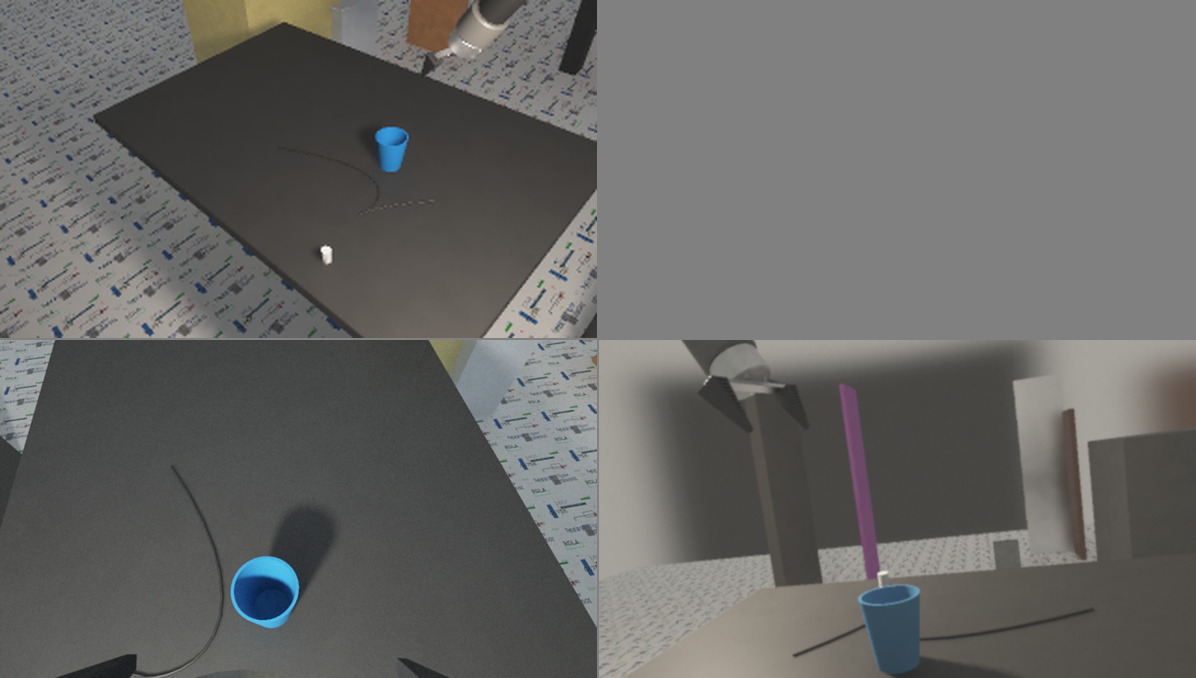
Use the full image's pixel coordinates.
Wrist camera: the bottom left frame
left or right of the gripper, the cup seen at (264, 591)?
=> left
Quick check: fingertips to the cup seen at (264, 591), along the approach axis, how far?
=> about 293 mm
